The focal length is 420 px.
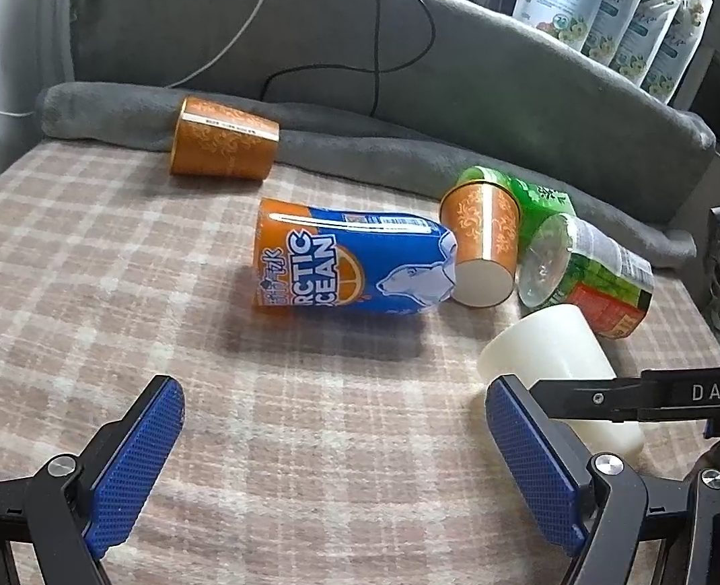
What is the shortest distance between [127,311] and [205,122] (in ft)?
0.52

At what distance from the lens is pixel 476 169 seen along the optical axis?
1.146 feet

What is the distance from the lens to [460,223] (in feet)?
0.99

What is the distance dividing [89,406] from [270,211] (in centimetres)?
14.3

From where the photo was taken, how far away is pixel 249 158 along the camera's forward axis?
31.2 centimetres

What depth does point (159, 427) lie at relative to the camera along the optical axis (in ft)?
0.31

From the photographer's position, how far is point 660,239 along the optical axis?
0.44m

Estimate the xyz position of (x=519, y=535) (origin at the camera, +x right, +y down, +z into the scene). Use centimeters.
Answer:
(8.8, 13.3, 18.5)

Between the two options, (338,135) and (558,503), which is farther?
(338,135)

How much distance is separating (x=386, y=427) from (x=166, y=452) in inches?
5.53

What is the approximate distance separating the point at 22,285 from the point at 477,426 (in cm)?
29.9

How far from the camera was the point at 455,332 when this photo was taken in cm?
28.7

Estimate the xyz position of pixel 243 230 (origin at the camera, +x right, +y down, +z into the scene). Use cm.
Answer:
(-8.6, -4.5, 29.6)

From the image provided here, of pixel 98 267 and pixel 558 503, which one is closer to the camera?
pixel 558 503

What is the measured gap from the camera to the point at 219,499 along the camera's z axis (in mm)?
163

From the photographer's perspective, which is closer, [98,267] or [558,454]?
[558,454]

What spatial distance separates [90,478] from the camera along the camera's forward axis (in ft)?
0.21

